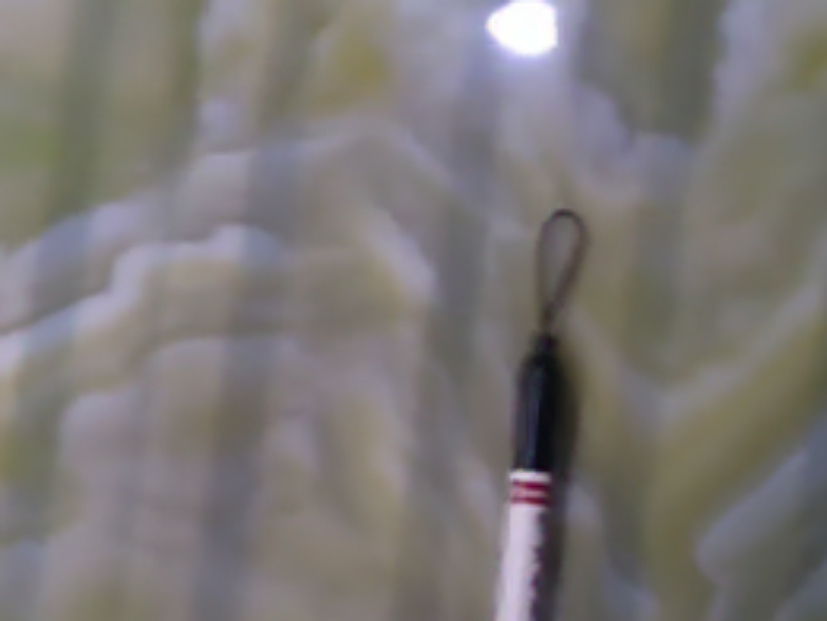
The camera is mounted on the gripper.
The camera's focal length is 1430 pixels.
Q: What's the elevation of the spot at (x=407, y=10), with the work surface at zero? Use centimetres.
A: 0.0cm
